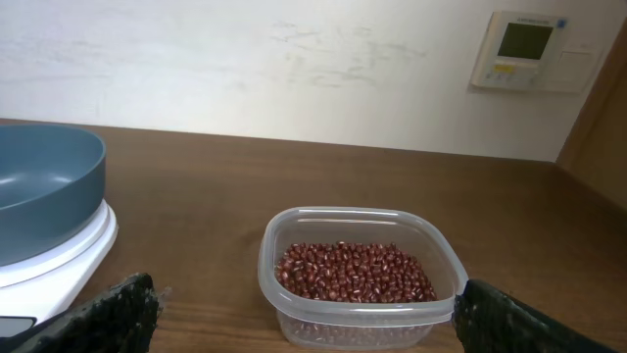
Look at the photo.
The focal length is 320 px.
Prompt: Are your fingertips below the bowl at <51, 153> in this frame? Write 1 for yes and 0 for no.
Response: 1

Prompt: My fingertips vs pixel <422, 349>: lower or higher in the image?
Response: Higher

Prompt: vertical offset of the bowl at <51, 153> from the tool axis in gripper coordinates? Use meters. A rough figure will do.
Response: 0.05 m down

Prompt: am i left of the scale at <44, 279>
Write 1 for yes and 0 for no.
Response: 0

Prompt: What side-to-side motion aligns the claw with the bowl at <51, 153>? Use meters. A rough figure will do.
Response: 0.28 m to the left

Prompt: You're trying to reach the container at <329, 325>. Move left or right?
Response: Right

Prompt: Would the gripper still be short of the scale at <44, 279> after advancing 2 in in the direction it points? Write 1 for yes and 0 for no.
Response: 1

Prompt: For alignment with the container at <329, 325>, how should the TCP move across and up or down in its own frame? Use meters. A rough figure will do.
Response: 0.01 m to the right / 0.12 m down

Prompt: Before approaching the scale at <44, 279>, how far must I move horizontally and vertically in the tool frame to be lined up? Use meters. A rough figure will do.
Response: 0.22 m to the left / 0.12 m down

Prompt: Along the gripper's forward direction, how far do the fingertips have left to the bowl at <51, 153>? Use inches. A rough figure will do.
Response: 10 in

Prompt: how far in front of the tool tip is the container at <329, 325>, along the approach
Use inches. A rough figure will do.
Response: 4 in

